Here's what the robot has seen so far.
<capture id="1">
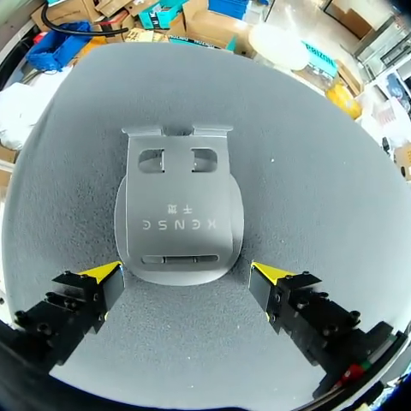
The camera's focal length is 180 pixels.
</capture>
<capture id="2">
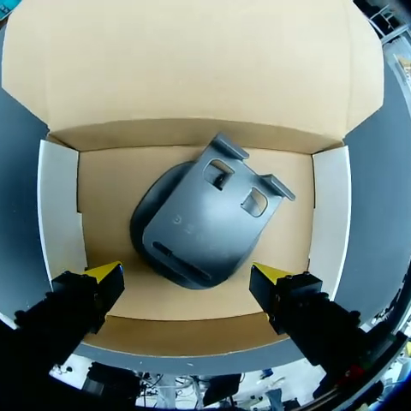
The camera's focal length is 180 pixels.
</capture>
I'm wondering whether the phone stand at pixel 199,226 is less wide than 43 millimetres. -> No.
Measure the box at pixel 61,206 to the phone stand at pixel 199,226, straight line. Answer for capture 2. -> 91 millimetres
